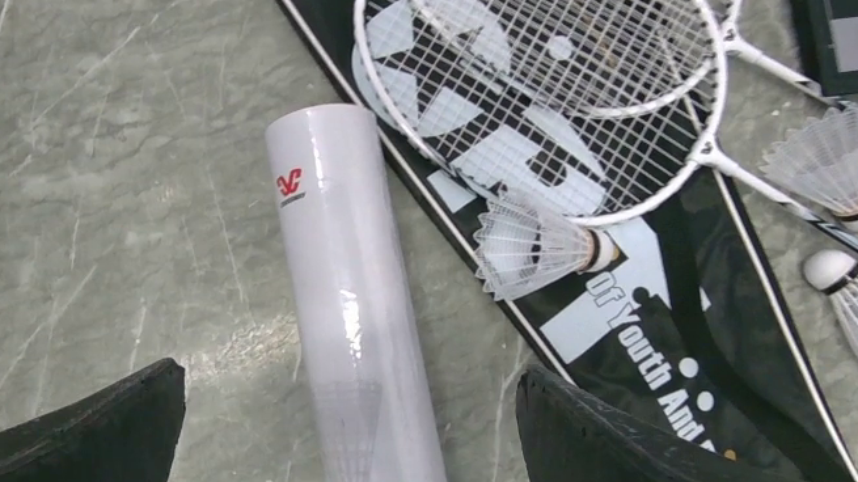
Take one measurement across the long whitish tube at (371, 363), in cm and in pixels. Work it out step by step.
True size ≈ 6.3 cm
Edges: (307, 376), (421, 354)
Apparent size = sqrt((421 - 307)^2 + (376 - 354)^2) = 116 px
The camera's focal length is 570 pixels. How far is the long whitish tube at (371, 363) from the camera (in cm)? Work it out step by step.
Depth = focal length * true size / apparent size = 570 * 6.3 / 116 = 31.0 cm
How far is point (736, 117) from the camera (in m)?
0.39
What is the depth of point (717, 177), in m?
0.37
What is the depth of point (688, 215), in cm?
36.4
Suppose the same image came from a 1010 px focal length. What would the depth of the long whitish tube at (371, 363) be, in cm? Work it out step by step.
Depth = focal length * true size / apparent size = 1010 * 6.3 / 116 = 54.9 cm
